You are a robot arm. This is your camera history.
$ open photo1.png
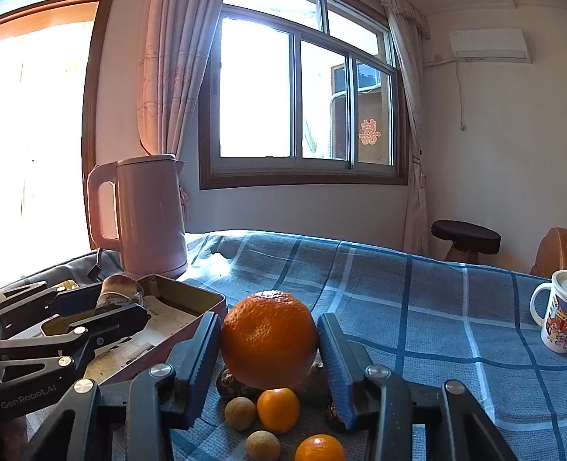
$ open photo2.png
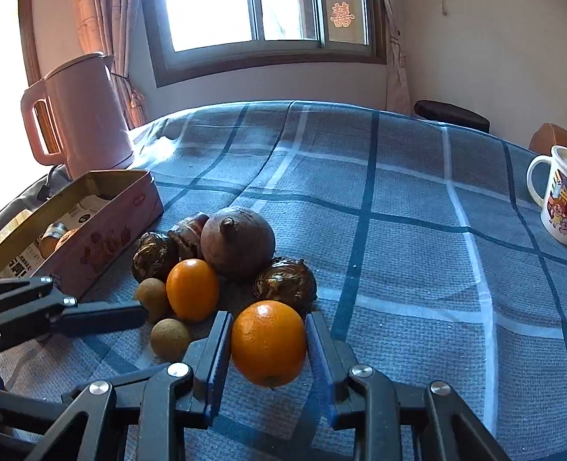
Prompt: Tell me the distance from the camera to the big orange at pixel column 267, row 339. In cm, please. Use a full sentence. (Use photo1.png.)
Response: The z-distance from the camera to the big orange at pixel column 267, row 339 is 10.0 centimetres.

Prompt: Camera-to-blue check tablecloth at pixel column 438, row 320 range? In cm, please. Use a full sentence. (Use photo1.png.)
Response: As far as I can tell, the blue check tablecloth at pixel column 438, row 320 is 32.6 centimetres from the camera.

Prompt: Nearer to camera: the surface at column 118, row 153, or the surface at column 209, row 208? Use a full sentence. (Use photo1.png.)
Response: Between the surface at column 118, row 153 and the surface at column 209, row 208, the one that comes first in depth is the surface at column 118, row 153.

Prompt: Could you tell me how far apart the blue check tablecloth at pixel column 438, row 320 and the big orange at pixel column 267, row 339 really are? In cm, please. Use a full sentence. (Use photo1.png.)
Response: In the real scene, the blue check tablecloth at pixel column 438, row 320 and the big orange at pixel column 267, row 339 are separated by 33.3 centimetres, point to point.

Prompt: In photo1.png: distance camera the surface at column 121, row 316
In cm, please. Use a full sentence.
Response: The surface at column 121, row 316 is at a depth of 13.1 centimetres.

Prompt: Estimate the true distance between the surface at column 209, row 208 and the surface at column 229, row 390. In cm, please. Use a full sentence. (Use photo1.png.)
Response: The 3D distance between the surface at column 209, row 208 and the surface at column 229, row 390 comes to 112.2 centimetres.

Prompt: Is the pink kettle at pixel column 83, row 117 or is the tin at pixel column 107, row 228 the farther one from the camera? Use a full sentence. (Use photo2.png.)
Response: Of the two, the pink kettle at pixel column 83, row 117 and the tin at pixel column 107, row 228, the farther is the pink kettle.

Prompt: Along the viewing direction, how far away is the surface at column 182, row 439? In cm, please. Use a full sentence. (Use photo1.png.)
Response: Relative to the camera, the surface at column 182, row 439 sits at a depth of 15.2 centimetres.

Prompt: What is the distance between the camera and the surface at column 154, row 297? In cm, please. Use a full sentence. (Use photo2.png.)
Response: The surface at column 154, row 297 has a depth from the camera of 15.4 centimetres.

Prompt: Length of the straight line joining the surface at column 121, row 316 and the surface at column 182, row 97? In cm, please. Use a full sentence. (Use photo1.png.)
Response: The direct distance between the surface at column 121, row 316 and the surface at column 182, row 97 works out to 106.5 centimetres.

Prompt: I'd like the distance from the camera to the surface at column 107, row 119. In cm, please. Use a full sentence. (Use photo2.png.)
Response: The camera depth at the surface at column 107, row 119 is 35.3 centimetres.

